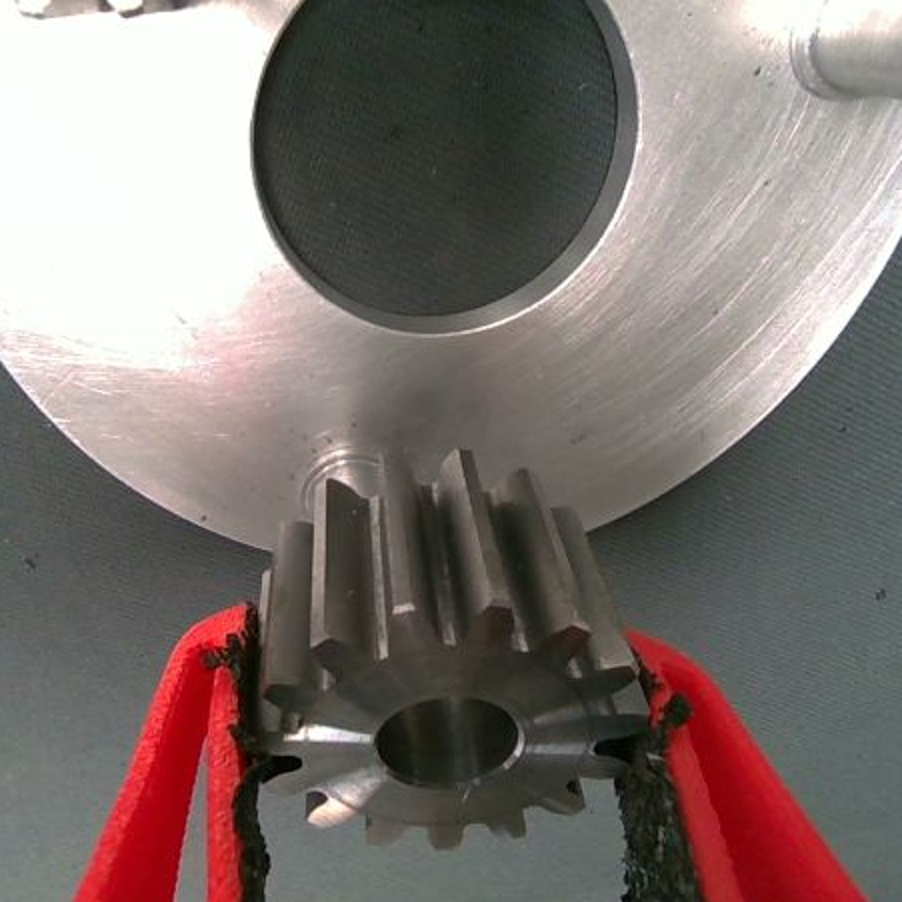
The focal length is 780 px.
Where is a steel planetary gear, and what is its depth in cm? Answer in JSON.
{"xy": [451, 671], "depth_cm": 7.5}
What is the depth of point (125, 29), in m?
0.092
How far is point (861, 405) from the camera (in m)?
0.134
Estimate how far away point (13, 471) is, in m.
0.125
